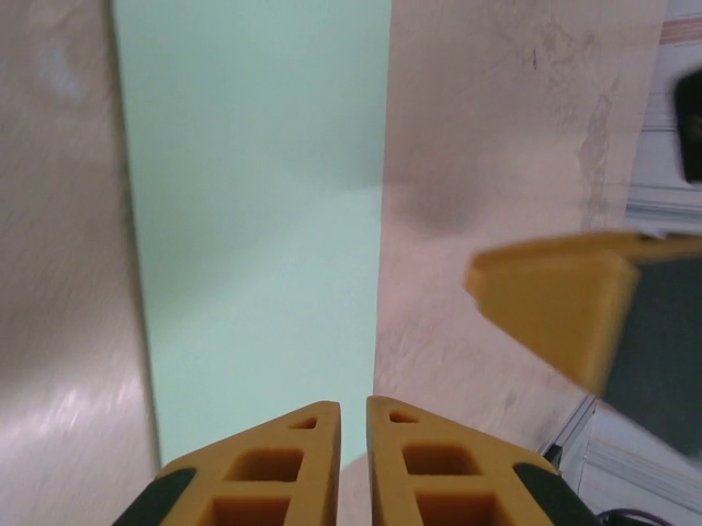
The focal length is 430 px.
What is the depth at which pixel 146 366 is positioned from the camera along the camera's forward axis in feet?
0.373

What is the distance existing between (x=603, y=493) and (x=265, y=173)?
80.5 centimetres

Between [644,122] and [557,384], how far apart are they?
13.55 inches

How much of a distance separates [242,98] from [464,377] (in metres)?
0.220

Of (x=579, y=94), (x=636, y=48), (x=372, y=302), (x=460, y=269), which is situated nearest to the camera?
(x=372, y=302)

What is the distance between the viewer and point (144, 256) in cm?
10.8

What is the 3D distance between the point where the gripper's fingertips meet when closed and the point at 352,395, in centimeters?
9.5

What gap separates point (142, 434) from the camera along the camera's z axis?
0.117m

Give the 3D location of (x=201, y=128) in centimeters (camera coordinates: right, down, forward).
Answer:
(-3.8, -3.5, 11.2)

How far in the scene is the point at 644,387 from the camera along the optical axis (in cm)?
11.1

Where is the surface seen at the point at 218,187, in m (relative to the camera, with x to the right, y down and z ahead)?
(-0.036, -0.020, 0.119)

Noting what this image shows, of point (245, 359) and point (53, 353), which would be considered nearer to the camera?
point (53, 353)

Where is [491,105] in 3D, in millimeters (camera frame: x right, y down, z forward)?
(77, -82, 226)

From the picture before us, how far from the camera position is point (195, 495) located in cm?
5.8

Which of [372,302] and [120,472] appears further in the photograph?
[372,302]

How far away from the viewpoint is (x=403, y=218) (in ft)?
0.612

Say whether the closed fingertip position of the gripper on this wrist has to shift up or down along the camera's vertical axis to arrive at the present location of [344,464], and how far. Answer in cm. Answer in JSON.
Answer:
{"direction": "down", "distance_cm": 5.8}

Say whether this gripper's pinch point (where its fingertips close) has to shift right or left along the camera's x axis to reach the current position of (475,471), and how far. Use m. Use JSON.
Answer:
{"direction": "right", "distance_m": 0.019}

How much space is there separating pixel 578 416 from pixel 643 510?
8.63 inches

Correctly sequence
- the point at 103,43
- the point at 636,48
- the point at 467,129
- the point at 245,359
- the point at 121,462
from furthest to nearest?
the point at 636,48
the point at 467,129
the point at 245,359
the point at 121,462
the point at 103,43

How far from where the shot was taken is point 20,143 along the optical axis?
85mm

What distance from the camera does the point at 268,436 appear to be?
0.074 meters

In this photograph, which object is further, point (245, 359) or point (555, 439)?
point (555, 439)

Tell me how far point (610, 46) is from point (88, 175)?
0.423 metres

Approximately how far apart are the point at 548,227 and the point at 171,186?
304mm

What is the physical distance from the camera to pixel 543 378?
0.412m

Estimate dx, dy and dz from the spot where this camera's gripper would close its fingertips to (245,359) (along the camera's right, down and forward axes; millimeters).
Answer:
(-34, -2, 44)
